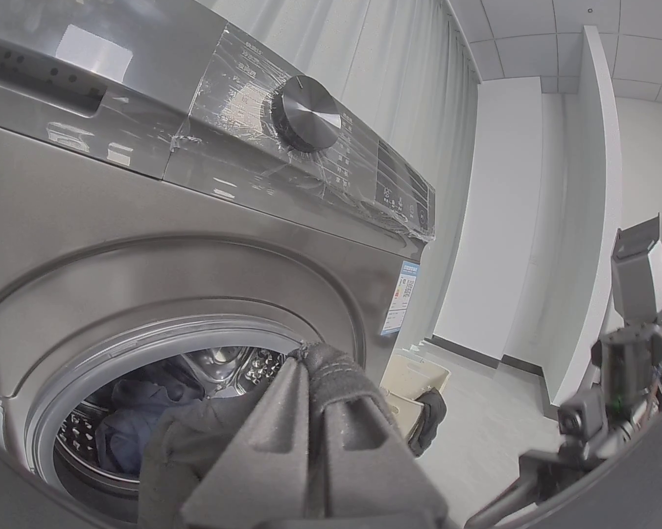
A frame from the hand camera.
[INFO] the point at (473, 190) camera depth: 7.4 ft
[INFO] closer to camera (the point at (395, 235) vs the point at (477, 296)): The point at (395, 235)
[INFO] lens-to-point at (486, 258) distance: 7.1 ft
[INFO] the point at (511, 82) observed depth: 6.4 ft
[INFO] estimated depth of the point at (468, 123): 6.7 ft
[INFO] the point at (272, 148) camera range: 0.5 ft
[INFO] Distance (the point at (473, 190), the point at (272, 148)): 8.6 ft
